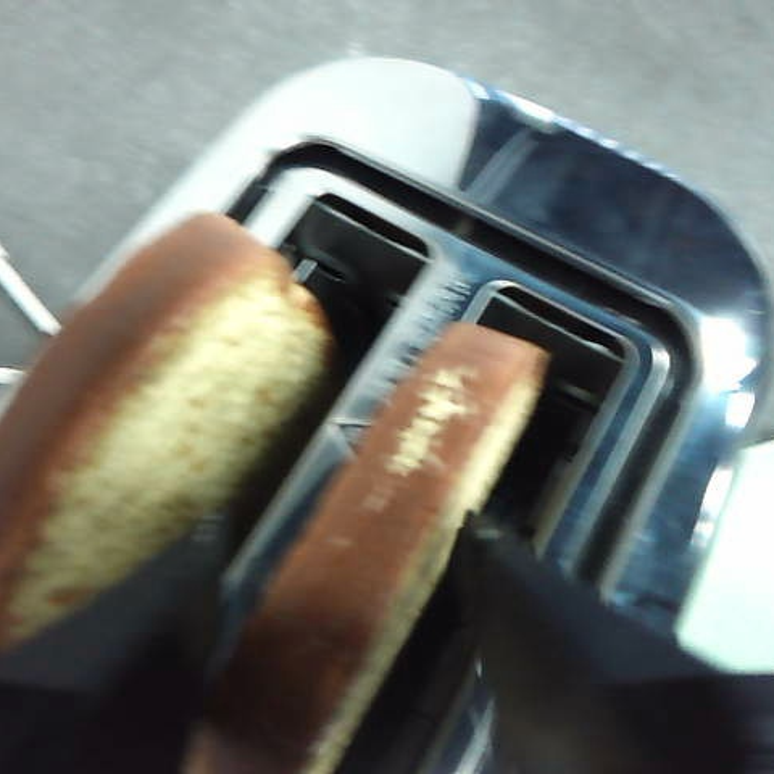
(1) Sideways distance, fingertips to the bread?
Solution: 5 millimetres to the right, more or less.
